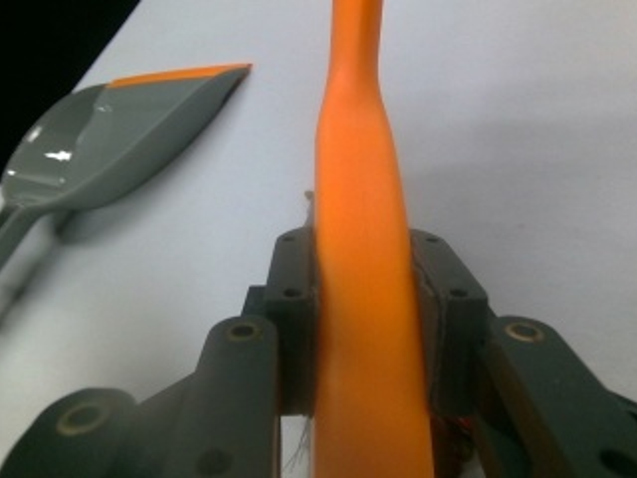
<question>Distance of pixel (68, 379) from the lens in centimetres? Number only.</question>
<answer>21.5</answer>
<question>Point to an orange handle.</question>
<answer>(359, 200)</answer>
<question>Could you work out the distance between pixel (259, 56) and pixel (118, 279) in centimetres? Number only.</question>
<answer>17.2</answer>
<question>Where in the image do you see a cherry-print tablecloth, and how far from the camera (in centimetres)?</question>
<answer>Not found.</answer>
